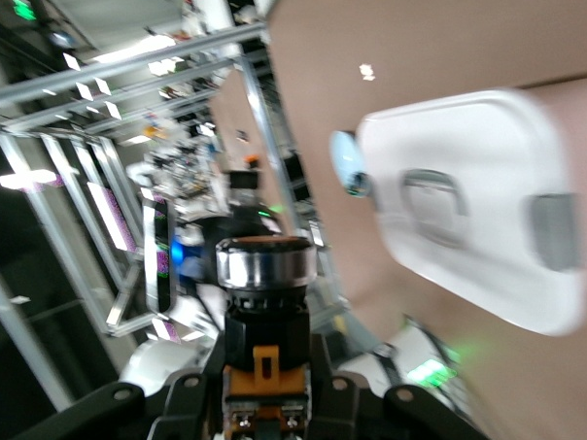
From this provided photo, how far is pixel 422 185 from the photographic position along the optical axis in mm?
447

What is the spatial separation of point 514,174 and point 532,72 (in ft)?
0.663

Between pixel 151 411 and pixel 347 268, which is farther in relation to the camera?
pixel 347 268

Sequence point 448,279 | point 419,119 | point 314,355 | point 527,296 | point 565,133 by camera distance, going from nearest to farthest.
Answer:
1. point 314,355
2. point 565,133
3. point 527,296
4. point 419,119
5. point 448,279

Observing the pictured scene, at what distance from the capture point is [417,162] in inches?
17.28

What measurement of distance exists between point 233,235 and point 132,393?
0.954 feet

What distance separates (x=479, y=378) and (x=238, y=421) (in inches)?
32.45

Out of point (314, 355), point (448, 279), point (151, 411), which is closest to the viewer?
point (151, 411)

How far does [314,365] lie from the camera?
129 millimetres

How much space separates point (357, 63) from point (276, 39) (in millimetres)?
547

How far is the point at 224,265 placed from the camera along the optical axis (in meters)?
0.129

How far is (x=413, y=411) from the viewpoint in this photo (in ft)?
0.334

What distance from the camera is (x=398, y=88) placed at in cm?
69.1

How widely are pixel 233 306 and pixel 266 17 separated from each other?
134.4 cm

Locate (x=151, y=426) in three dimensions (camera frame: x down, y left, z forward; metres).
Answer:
(0.059, 0.040, 0.106)

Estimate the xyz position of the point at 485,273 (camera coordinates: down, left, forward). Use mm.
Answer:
(56, -200, 386)

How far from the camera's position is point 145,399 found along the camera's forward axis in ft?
0.375

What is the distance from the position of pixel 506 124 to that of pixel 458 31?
292mm

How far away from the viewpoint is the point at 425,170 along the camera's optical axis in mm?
429

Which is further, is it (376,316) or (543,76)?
(376,316)

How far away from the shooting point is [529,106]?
0.897ft

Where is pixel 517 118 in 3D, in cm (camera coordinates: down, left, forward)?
(-7.7, -17.1, 28.2)

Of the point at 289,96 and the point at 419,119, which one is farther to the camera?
the point at 289,96
